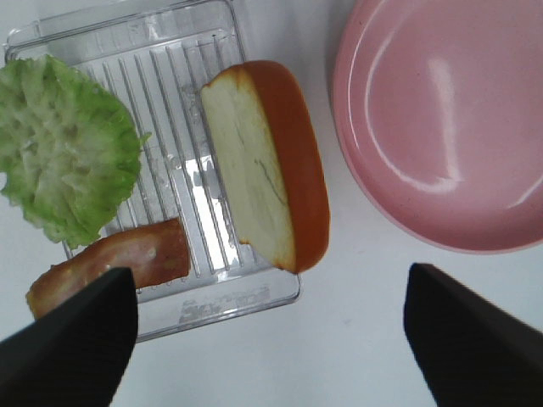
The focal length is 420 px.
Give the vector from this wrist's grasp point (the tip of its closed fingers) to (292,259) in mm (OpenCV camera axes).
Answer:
(10, 1, 64)

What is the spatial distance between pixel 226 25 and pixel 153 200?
13.2cm

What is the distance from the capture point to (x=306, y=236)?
17.6 cm

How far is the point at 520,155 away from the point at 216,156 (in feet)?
0.707

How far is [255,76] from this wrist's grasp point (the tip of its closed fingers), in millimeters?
91

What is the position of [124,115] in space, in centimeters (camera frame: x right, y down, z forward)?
(-10.0, -4.7, 28.8)

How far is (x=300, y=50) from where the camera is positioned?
29.2 cm

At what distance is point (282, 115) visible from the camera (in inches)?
6.49

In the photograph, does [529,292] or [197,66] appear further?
[529,292]

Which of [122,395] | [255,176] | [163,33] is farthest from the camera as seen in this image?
[122,395]

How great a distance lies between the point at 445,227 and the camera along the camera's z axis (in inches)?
11.72

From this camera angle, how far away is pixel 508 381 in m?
0.074

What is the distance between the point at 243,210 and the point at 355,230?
0.324 ft

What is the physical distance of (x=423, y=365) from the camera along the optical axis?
0.110 metres

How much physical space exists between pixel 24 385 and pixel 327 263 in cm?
25.8

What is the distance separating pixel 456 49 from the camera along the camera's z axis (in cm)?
29.1

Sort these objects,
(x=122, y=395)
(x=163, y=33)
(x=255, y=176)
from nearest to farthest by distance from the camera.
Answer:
(x=255, y=176), (x=163, y=33), (x=122, y=395)

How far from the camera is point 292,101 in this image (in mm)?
167

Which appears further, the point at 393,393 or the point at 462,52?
the point at 393,393

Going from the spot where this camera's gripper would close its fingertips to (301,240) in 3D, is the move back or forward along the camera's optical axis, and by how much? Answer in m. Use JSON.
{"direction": "forward", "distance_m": 0.055}

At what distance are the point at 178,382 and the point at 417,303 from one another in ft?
0.849

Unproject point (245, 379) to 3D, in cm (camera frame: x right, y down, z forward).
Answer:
(-1.8, 14.7, 31.8)

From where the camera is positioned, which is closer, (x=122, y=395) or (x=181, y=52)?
(x=181, y=52)

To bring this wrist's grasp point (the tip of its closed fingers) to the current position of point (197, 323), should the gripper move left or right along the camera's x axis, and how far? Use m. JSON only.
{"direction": "left", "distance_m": 0.045}

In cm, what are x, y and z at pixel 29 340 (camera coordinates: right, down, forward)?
(-4.6, 2.9, 8.0)

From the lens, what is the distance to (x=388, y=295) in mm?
315

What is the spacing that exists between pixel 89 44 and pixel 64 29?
0.022m
